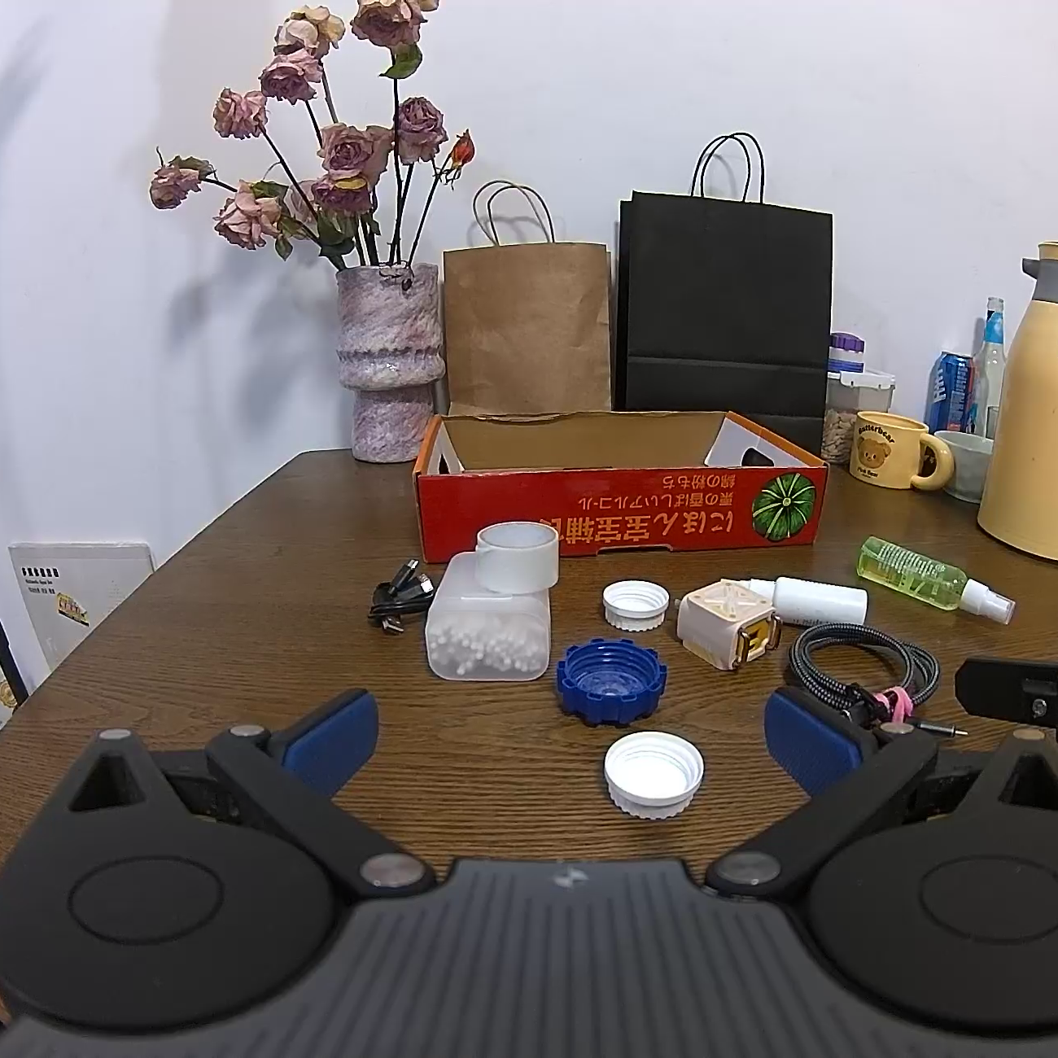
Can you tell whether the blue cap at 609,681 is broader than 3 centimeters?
Yes.
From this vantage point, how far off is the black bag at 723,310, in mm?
~663 millimeters.
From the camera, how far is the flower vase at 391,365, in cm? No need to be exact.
~66 centimeters.
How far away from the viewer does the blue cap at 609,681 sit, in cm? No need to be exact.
~30 centimeters.
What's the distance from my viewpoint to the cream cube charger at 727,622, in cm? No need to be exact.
~32 centimeters.
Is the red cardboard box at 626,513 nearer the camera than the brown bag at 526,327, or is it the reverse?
The red cardboard box.
